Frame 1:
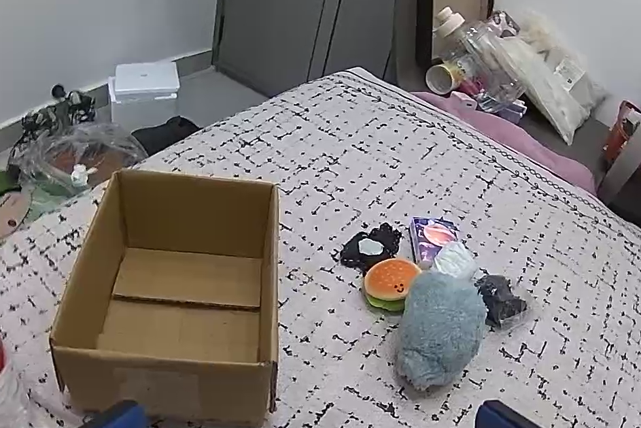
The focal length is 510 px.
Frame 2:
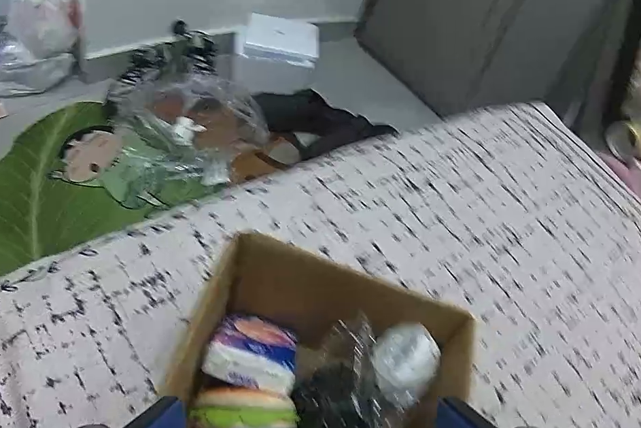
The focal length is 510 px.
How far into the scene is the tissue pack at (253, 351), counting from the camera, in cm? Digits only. 28.6
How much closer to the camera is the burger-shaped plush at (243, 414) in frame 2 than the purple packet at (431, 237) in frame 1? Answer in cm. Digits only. 27.7
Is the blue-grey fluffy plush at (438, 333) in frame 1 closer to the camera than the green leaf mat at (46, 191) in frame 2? Yes
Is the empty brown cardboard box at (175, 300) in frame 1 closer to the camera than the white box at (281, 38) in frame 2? Yes
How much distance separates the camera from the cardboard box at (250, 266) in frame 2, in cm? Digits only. 31.1
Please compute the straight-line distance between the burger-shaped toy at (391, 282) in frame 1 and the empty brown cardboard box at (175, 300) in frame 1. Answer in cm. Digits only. 20.4
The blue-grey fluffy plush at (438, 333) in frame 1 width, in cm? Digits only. 6.8
